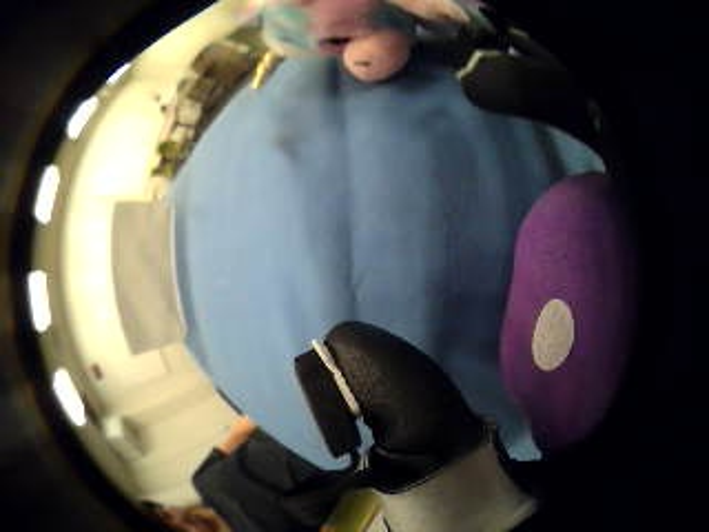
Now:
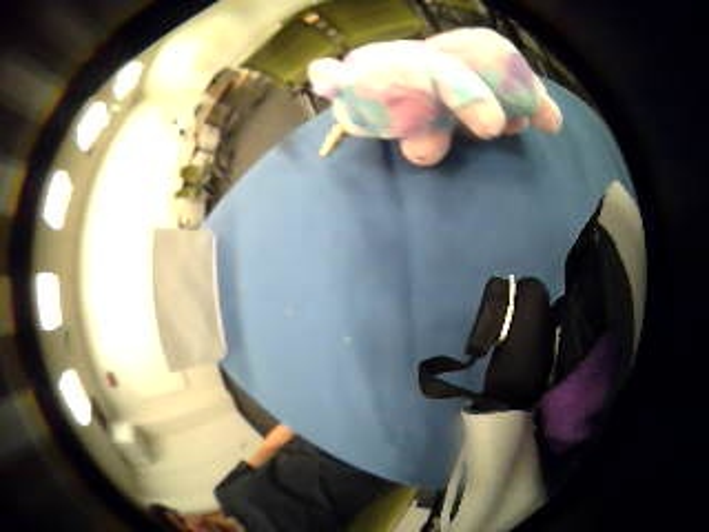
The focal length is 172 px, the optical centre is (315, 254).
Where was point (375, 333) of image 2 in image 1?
[308, 310]
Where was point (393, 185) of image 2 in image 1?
[336, 110]
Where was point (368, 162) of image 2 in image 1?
[311, 93]
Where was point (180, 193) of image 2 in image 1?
[157, 171]
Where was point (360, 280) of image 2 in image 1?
[290, 236]
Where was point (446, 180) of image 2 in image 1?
[406, 94]
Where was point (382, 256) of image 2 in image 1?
[316, 199]
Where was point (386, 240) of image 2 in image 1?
[322, 177]
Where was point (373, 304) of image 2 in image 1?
[305, 269]
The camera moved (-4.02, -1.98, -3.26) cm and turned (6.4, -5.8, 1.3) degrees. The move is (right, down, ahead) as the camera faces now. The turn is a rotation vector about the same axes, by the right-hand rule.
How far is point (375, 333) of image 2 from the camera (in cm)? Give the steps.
Match in image 1: (308, 310)
Lens distortion: too large to triangulate
Depth by eye ≈ 12.2 cm
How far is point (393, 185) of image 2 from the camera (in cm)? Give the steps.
Match in image 1: (336, 110)
Lens distortion: too large to triangulate
Depth by eye ≈ 11.6 cm
